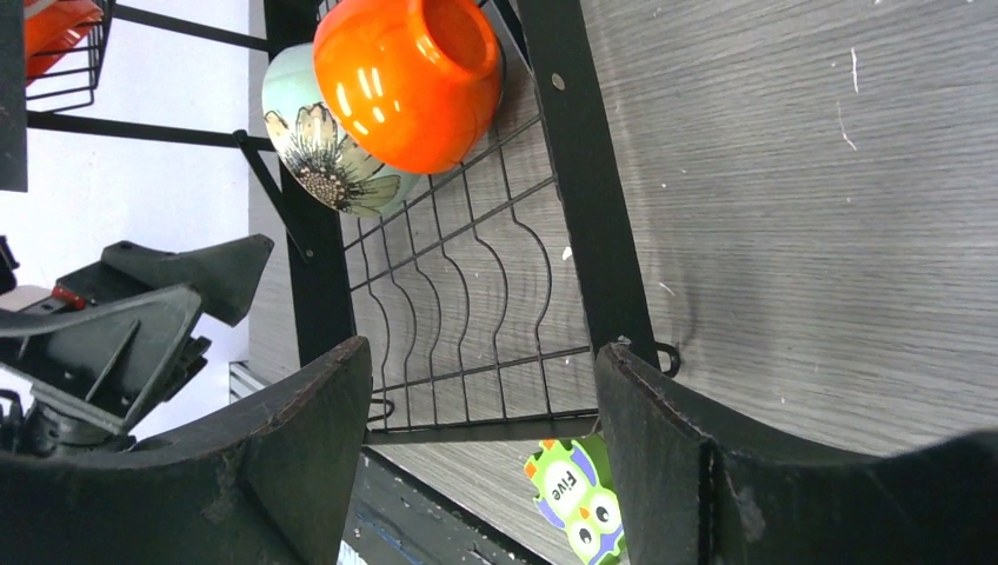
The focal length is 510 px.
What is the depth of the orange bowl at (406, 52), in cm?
27.2
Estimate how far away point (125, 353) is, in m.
0.263
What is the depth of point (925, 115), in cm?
17.5
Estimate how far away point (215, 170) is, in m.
0.748
